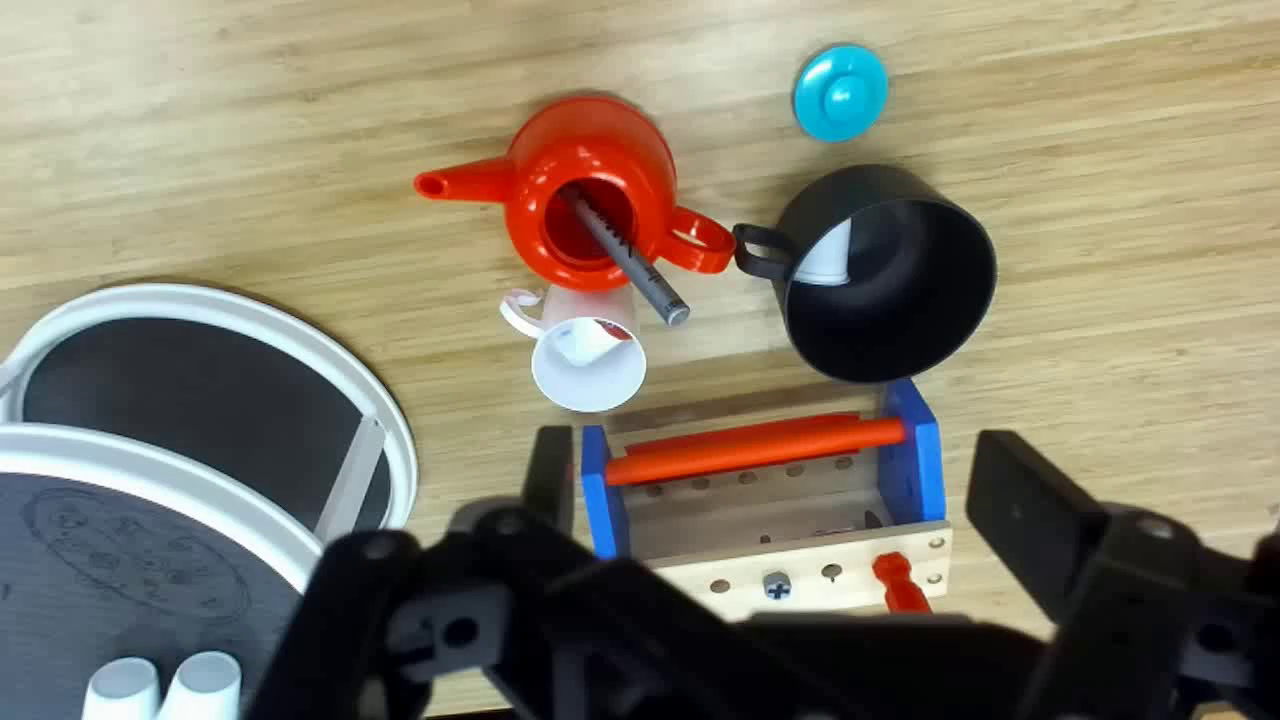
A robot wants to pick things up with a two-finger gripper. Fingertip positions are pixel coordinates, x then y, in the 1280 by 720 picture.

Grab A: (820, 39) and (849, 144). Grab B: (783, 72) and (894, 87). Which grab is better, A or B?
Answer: B

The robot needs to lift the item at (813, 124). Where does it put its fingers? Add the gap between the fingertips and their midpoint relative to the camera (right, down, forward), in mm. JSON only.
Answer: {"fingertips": [[766, 109], [908, 80]], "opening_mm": 88, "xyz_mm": [123, -168, 458]}

